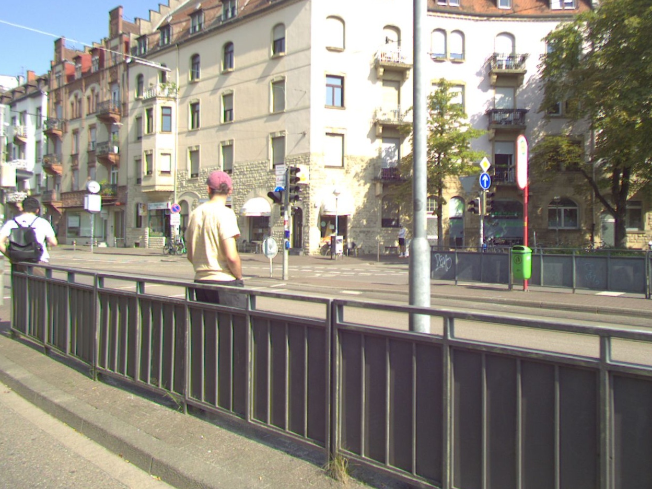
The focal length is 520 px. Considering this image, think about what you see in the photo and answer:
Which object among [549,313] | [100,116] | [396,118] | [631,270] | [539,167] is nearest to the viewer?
[549,313]

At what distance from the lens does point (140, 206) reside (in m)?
41.4

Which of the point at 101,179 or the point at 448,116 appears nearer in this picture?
the point at 448,116

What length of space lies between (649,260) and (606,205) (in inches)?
498

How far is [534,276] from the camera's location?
38.5 ft

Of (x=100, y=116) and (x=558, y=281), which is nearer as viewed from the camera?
(x=558, y=281)

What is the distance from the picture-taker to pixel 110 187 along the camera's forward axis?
149ft

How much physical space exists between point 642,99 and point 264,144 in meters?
21.6

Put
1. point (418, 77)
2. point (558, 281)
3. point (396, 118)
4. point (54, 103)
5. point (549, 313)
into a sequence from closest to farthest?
1. point (418, 77)
2. point (549, 313)
3. point (558, 281)
4. point (396, 118)
5. point (54, 103)

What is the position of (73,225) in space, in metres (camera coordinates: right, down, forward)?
(-23.90, -1.81, 50.64)

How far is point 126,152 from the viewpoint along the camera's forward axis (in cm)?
4434

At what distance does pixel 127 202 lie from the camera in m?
44.2

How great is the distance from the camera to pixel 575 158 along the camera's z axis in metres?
26.5

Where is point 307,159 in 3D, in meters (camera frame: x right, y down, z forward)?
(-1.03, -4.85, 30.34)

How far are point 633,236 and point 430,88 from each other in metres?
34.8

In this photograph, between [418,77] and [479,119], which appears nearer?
[418,77]

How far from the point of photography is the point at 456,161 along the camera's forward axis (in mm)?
28648

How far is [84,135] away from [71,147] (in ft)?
9.74

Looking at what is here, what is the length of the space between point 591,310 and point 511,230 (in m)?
24.7

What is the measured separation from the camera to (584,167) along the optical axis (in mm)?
28585

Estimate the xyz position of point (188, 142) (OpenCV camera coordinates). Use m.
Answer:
(-10.02, -7.23, 38.33)

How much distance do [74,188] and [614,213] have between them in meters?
46.4

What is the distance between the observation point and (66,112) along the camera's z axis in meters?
51.9
